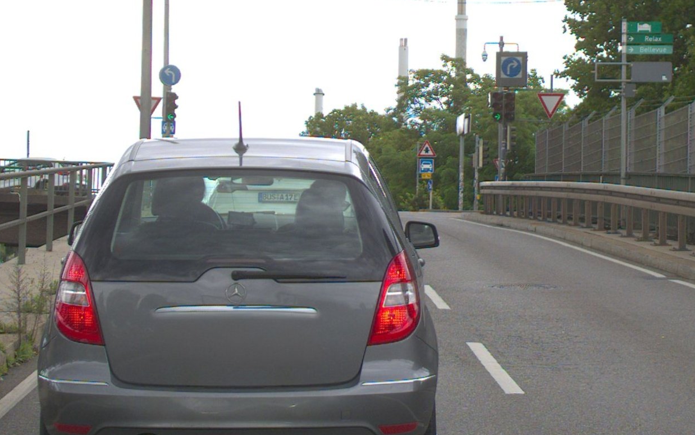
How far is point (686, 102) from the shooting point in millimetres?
36911

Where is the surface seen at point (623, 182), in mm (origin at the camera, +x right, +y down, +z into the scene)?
(5139, -648, 35746)

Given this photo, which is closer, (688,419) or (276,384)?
(276,384)

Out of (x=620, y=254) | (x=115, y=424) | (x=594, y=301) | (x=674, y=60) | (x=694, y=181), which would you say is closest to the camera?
(x=115, y=424)

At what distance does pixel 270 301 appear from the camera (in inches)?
313

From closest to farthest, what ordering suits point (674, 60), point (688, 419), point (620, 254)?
point (688, 419)
point (620, 254)
point (674, 60)

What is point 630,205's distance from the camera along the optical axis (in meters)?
31.5

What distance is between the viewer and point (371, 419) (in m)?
7.91

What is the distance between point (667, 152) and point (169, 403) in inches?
1028

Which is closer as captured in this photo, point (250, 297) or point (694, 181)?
point (250, 297)

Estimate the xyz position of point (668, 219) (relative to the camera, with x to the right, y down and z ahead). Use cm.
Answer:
(529, 3, 3171)

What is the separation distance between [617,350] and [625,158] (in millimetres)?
23167

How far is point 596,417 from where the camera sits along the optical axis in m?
11.0

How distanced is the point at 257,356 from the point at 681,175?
23368 millimetres

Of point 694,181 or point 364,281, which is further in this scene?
point 694,181

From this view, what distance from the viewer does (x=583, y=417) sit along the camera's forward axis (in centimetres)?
1107

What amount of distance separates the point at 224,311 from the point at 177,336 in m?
0.24

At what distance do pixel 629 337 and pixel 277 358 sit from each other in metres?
8.03

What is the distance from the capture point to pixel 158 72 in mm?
54209

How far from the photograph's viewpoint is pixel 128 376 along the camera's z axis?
25.9 ft

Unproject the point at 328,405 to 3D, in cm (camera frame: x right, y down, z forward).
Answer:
(-8, 76, 788)

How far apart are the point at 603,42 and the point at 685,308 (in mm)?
23664

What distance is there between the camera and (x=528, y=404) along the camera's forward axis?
1150 centimetres
